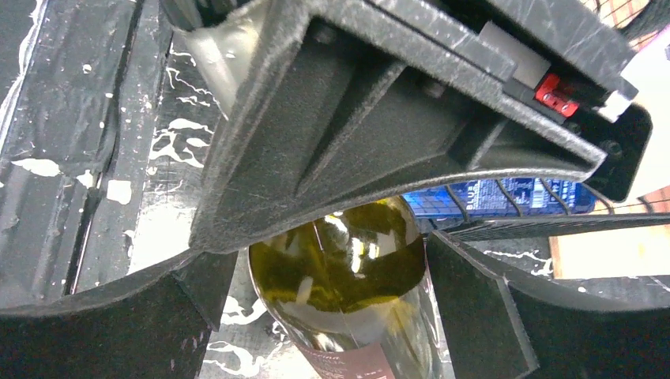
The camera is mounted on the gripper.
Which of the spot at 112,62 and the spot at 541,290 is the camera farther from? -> The spot at 112,62.
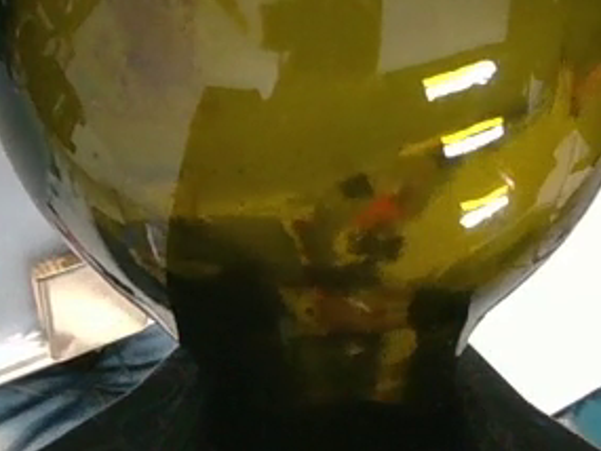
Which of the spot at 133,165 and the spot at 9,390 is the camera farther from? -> The spot at 9,390.
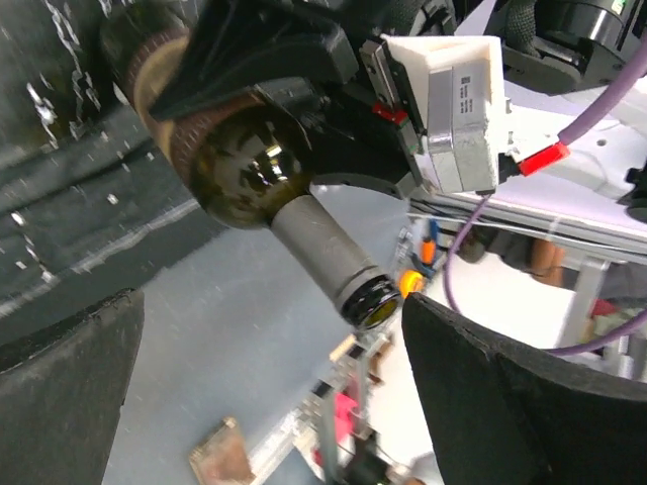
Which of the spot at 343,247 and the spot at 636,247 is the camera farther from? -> The spot at 636,247.
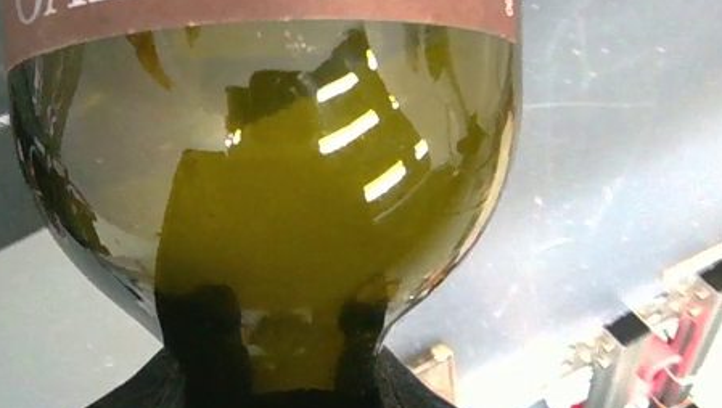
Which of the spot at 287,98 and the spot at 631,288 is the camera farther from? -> The spot at 631,288.
